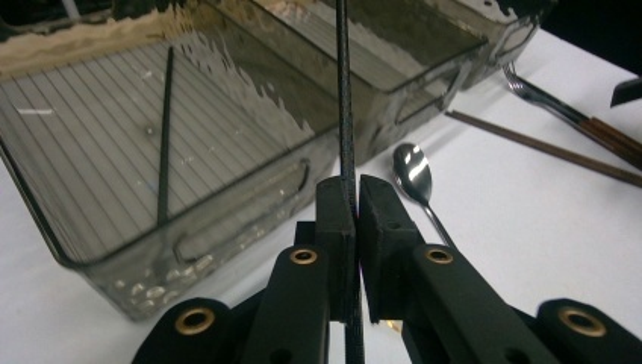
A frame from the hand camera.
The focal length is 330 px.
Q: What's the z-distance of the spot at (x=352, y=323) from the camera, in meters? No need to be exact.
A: Depth: 0.08 meters.
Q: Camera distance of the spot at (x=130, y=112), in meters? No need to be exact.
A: 0.26 meters or so.
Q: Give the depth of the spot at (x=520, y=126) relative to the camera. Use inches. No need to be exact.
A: Its depth is about 14 inches.
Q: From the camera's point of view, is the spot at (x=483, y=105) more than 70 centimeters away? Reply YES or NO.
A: NO.
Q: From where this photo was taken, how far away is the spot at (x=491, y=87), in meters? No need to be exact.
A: About 0.39 meters.
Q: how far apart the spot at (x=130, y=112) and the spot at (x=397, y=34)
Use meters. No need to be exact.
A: The distance is about 0.27 meters.
